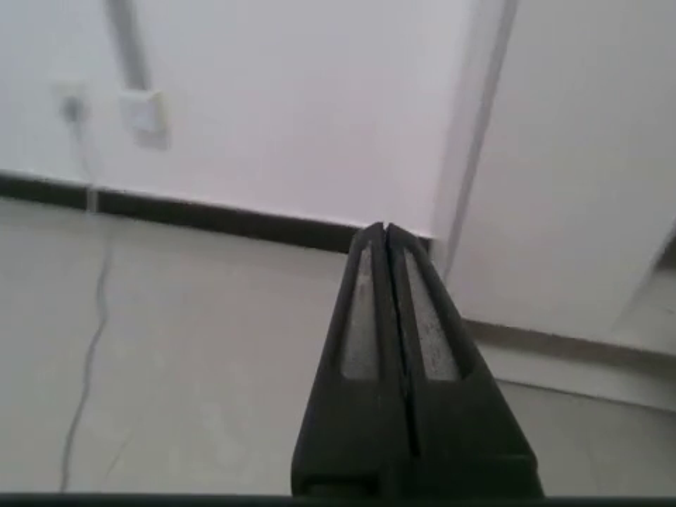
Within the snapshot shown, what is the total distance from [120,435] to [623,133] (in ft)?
2.27

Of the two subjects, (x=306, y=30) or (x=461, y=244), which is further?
(x=306, y=30)

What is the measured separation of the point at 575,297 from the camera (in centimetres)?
56.0

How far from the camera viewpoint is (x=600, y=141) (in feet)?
1.43

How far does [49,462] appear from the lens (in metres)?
0.59

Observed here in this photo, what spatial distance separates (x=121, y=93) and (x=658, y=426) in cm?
96.7

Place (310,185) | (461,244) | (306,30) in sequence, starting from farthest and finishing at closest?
(310,185) > (306,30) > (461,244)

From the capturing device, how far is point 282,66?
695 millimetres

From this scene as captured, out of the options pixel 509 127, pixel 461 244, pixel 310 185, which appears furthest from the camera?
pixel 310 185

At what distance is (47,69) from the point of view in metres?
0.77

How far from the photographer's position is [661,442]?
2.065 ft

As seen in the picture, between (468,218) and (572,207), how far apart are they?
10.9 cm

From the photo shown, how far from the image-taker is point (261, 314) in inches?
29.99

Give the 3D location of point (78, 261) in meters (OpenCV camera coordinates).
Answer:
(-0.473, 0.014, 0.836)

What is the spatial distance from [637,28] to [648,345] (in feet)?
1.34

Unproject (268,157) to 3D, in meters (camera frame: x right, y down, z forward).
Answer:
(-0.121, -0.164, 0.787)

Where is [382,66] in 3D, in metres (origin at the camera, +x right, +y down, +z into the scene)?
(0.063, -0.270, 0.667)

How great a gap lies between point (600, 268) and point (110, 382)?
675mm

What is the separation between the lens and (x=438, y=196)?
76.3 cm

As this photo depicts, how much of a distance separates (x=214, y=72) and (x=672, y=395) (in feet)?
2.82

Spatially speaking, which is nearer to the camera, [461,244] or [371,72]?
[461,244]

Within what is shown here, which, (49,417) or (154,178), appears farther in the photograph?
(154,178)

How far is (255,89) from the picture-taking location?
722 mm
